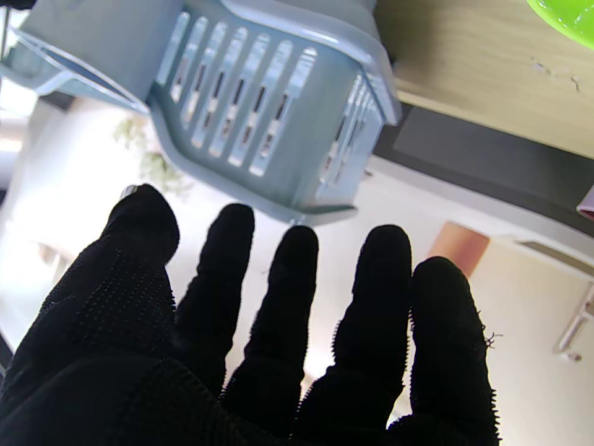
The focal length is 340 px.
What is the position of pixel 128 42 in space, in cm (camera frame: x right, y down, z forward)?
(-13.1, -14.0, 24.9)

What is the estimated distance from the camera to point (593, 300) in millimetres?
512

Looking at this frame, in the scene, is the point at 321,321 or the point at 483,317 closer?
the point at 483,317

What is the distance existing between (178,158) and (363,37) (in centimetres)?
16.2

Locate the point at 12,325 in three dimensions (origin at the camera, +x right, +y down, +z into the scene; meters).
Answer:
(-1.043, 0.377, 1.099)

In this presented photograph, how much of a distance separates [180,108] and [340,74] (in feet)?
0.438

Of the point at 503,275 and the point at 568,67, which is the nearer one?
the point at 568,67

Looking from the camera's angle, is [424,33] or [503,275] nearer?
[424,33]

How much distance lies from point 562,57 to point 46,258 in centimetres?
134.8

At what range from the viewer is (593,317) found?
0.509 metres

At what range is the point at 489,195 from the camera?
57.8 centimetres

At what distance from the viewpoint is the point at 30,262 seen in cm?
107.7

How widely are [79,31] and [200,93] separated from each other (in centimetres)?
9.8

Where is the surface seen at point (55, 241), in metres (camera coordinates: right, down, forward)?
(-0.813, 0.061, 1.039)

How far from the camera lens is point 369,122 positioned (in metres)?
0.396

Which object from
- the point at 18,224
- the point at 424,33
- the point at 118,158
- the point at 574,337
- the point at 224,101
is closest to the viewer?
the point at 224,101

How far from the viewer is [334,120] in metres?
0.269

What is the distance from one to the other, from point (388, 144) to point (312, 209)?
16.52 inches

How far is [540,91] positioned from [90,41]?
40.4 centimetres

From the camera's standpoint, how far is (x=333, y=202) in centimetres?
37.3

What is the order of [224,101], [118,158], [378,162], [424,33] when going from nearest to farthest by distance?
[224,101], [424,33], [378,162], [118,158]

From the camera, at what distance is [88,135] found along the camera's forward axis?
3.127ft

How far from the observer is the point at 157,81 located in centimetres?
28.7
